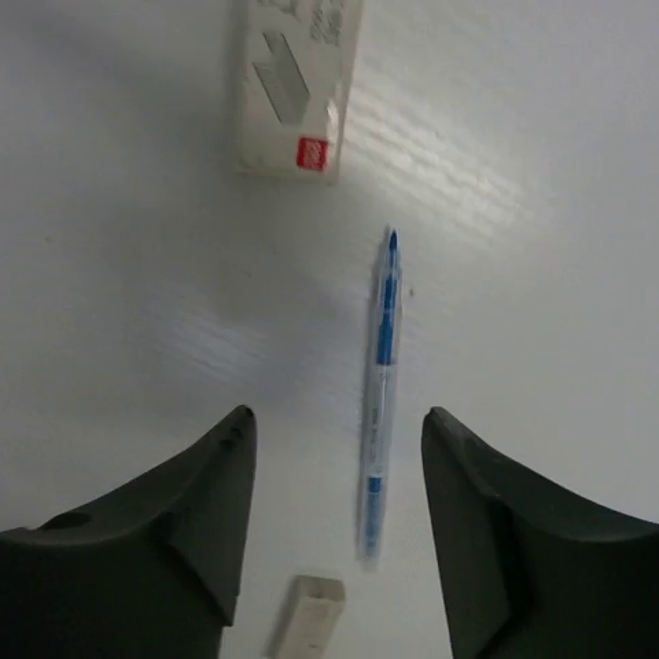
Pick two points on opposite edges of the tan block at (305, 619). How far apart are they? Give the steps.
Actual size ≈ 2.2 cm
Edge pixels: (286, 614), (333, 627)
Size in the image = √((333 − 286)² + (627 − 614)²) = 49 px
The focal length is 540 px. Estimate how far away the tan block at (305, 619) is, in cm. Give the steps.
Depth = focal length × actual size ÷ size in the image = 540 × 2.2 ÷ 49 = 24.2 cm
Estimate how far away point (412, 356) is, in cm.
19.7
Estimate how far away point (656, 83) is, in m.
0.169
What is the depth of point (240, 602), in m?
0.236
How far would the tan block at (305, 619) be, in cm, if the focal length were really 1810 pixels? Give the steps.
Depth = focal length × actual size ÷ size in the image = 1810 × 2.2 ÷ 49 = 81.3 cm
